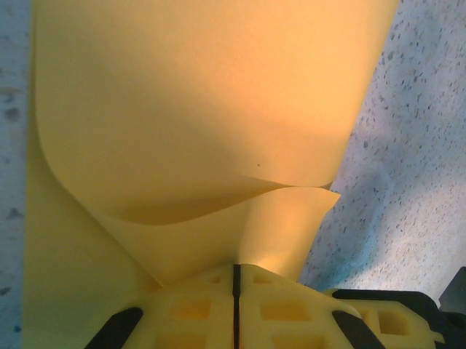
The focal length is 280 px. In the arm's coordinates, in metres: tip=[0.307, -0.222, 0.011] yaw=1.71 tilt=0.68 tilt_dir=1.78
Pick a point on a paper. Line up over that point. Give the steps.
Paper: at (189, 109)
Spot straight below the gripper: (232, 274)
Error right in the image ≈ -0.012 m
Error up in the image ≈ 0.056 m
Image right, in the arm's axes = (cos(yaw), sin(yaw)) = (cos(1.71), sin(1.71)) = (-0.139, 0.990)
Image up, in the arm's axes = (-sin(yaw), cos(yaw)) = (-0.990, -0.139)
Move = error right × image right + error up × image up = -0.012 × (-0.139, 0.990) + 0.056 × (-0.990, -0.139) = (-0.054, -0.020) m
Goal = tip + move = (0.307, -0.222) + (-0.054, -0.020) = (0.253, -0.242) m
Distance to move = √((-0.054)² + (-0.020)²) = 0.058 m
Lined up before moving (within 0.02 m)? 0.058 ≥ 0.02, so no
